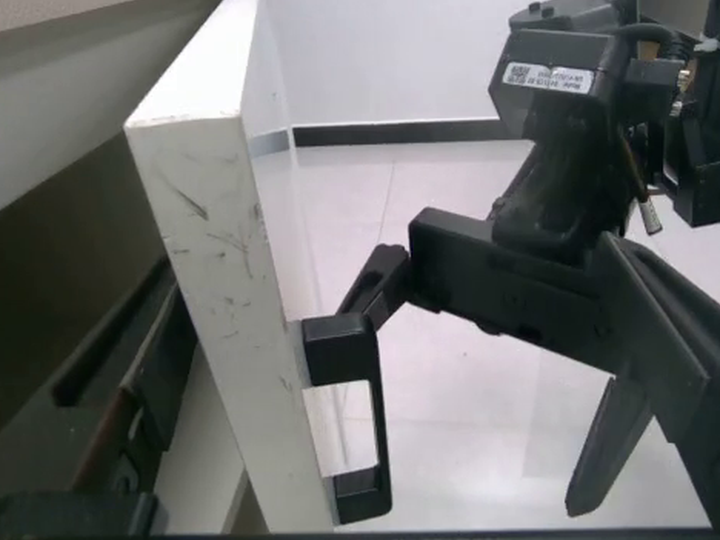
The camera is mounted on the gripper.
Question: By what amount is point <697, 306> deeper than point <105, 445>?
a: 2.2cm b: 3.9cm
Answer: a

Question: Taking depth into account, what's the distance between point <105, 445> and point <682, 296>?
a: 10.5cm b: 5.4cm c: 20.2cm d: 2.8cm
Answer: a

Question: i need the depth for point <637, 346>
a: 10.0cm b: 20.2cm
Answer: a

Question: Where along the depth axis is point <663, 356>, counting from the camera?
a: 5.2cm b: 8.9cm c: 3.0cm d: 15.4cm
Answer: b

Question: In this image, is point <706, 317> over 12cm away from the camera?
a: Yes b: No
Answer: b

